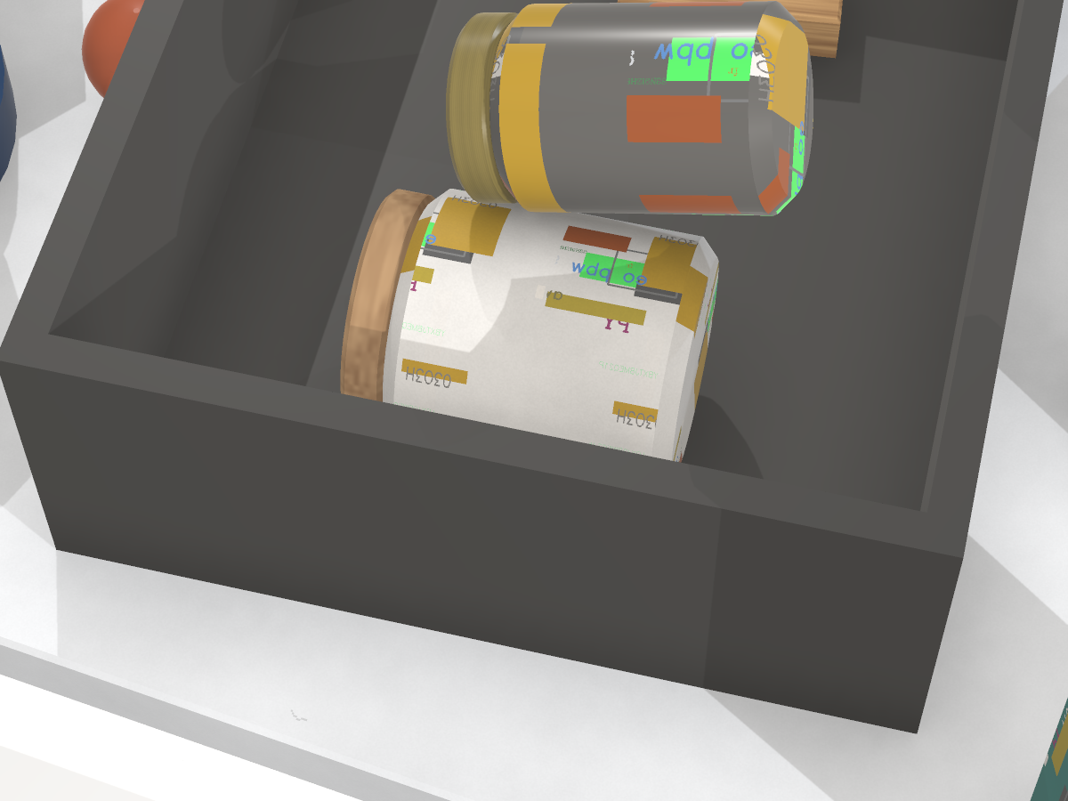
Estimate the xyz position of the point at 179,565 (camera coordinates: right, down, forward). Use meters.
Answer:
(-0.121, 0.056, 0.918)

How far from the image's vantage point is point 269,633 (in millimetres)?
913

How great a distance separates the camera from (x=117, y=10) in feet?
3.281

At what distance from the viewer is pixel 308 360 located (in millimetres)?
968

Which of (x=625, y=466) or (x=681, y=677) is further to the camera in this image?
(x=681, y=677)

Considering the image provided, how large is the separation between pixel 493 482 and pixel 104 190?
162mm

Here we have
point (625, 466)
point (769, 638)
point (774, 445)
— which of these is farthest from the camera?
point (774, 445)

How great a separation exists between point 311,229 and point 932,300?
22.9 cm

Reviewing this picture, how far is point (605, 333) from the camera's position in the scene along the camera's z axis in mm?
871

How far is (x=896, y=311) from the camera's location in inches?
38.47

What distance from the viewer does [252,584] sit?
916 millimetres

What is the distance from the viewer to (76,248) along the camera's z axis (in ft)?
2.792

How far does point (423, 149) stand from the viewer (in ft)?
3.341

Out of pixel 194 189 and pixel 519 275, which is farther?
pixel 194 189

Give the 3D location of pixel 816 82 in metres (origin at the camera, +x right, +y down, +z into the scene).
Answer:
(0.108, -0.122, 1.034)

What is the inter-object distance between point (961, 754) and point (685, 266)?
0.605 ft

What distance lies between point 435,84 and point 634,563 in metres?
0.269
